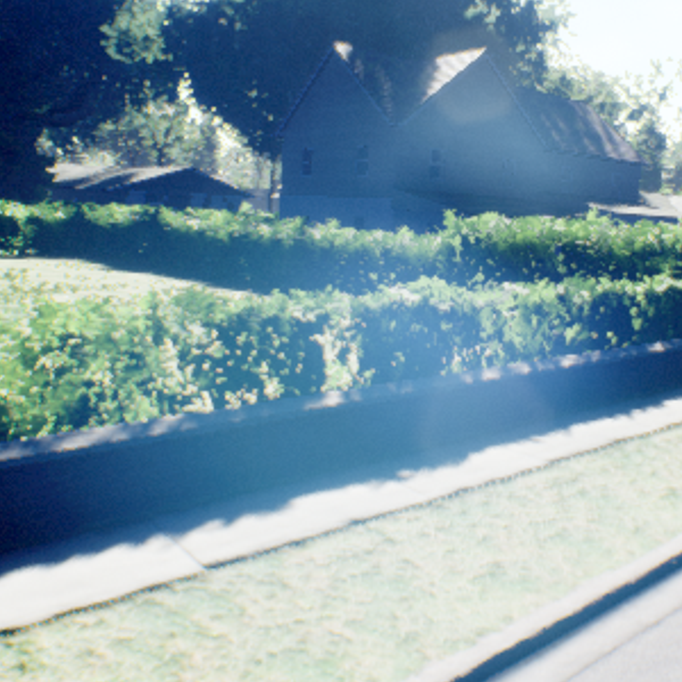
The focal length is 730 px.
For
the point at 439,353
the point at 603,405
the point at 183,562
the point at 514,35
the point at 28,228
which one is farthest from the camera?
the point at 514,35

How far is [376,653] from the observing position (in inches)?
193

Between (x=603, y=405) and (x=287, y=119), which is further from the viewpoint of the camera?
(x=287, y=119)

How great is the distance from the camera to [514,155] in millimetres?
36904

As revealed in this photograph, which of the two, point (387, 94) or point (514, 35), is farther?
point (514, 35)

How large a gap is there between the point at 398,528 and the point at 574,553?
1512 millimetres

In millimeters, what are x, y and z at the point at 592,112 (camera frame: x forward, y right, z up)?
(46152, 17211, 15661)

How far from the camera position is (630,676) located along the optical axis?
15.5 feet

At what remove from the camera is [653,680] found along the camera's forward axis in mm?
4678

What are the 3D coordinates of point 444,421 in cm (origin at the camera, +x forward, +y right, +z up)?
(910, 132, -95)

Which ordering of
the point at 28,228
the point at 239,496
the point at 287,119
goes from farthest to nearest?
1. the point at 287,119
2. the point at 28,228
3. the point at 239,496

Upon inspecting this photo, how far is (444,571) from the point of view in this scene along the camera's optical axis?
5.89 meters

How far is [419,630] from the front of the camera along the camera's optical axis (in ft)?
16.8

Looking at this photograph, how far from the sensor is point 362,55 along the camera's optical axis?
117ft

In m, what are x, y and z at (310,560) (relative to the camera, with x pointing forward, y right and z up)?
(6.14, -0.17, -1.65)

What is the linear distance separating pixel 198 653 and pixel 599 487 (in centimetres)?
431

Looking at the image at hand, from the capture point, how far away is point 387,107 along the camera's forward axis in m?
32.6

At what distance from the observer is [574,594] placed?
216 inches

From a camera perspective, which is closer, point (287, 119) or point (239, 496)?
point (239, 496)

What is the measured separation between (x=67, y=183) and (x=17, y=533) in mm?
73799

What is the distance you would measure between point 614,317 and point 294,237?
1473cm

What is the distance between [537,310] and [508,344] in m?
0.70

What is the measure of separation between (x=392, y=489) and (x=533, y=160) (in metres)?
33.8
